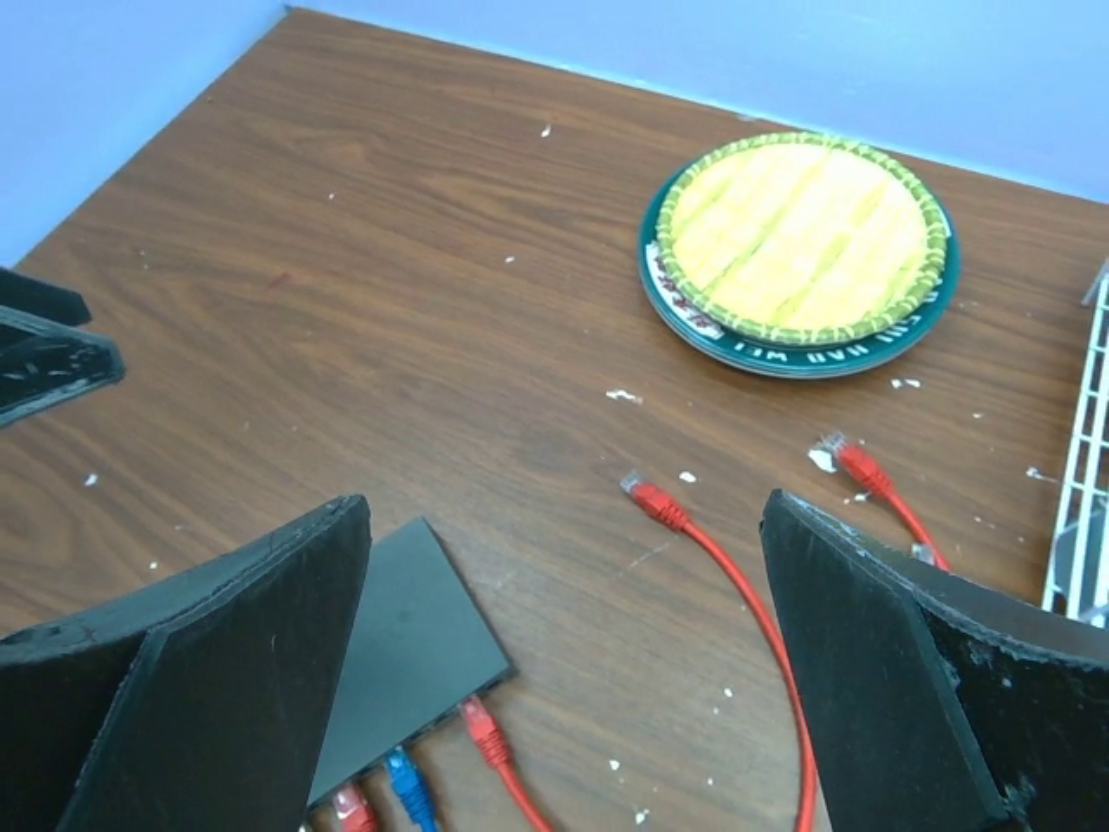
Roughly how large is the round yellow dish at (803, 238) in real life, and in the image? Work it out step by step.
Real span ≈ 17.9 cm
Edges: (657, 227), (945, 249)
Span in pixels = √((945 − 657)² + (249 − 227)²) = 289 px
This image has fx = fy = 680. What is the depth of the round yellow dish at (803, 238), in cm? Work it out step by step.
Distance from the camera = focal length × real span / span in pixels = 680 × 17.9 / 289 = 42.1 cm
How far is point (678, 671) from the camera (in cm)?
35.4
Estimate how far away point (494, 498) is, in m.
0.413
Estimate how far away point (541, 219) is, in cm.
51.6
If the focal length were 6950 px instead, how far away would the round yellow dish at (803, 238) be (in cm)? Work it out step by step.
Distance from the camera = focal length × real span / span in pixels = 6950 × 17.9 / 289 = 430.5 cm
